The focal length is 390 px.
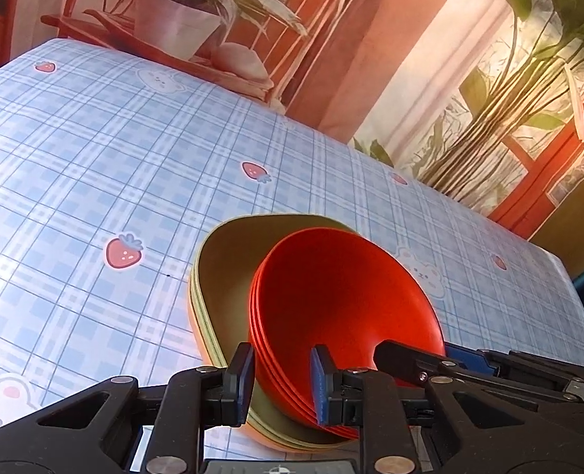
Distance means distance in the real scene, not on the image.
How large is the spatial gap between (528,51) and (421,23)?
6.30 inches

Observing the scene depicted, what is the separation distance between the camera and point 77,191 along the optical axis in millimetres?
237

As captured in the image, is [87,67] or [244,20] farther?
[244,20]

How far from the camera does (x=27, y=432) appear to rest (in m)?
0.06

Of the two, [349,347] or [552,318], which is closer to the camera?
[349,347]

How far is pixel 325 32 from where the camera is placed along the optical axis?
18.13 inches

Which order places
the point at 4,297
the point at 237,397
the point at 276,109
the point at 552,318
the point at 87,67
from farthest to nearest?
the point at 276,109 → the point at 552,318 → the point at 87,67 → the point at 4,297 → the point at 237,397

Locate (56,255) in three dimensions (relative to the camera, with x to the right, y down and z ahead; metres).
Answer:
(-0.140, 0.010, 0.199)

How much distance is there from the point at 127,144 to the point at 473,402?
0.996 ft

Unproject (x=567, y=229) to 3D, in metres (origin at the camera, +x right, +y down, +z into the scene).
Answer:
(0.527, -0.021, 0.599)

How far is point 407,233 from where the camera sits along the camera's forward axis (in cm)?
39.1

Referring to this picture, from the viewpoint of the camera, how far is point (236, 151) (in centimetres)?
35.3

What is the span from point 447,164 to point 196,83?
1.276 ft

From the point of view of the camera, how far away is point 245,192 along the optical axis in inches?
12.50

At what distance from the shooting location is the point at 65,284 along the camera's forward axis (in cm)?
19.1

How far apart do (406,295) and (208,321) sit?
4.29 inches

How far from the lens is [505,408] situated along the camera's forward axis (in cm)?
7.2
